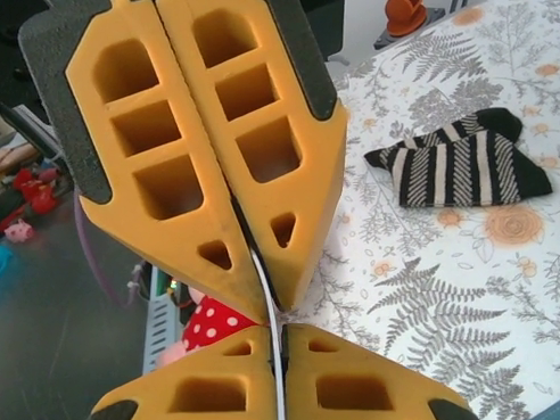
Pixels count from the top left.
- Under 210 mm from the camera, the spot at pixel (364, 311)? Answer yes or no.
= no
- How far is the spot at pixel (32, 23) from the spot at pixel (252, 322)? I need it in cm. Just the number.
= 33.6
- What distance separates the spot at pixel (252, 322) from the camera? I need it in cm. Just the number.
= 39.2
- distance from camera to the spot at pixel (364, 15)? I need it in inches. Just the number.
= 27.7
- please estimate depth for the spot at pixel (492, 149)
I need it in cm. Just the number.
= 43.3
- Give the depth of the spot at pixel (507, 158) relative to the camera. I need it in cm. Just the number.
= 42.1
